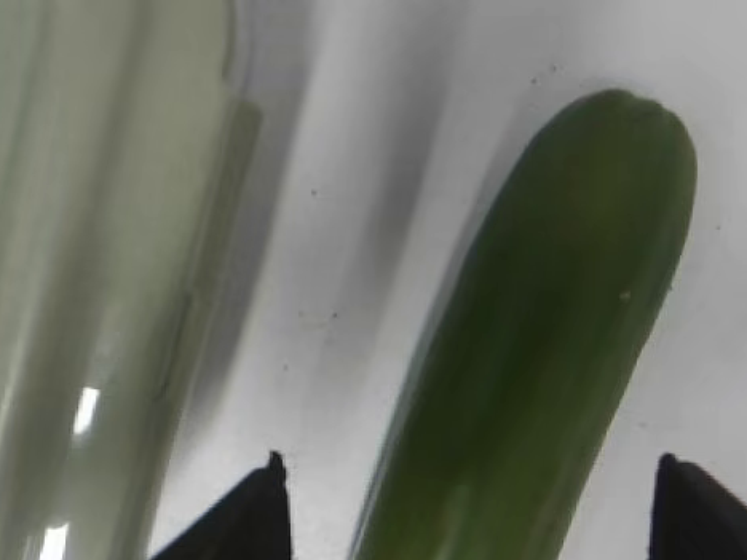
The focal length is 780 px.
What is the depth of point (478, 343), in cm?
14.5
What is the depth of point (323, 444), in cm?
18.3
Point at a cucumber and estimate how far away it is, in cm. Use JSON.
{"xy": [525, 415], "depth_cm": 14.6}
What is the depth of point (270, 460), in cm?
17.8
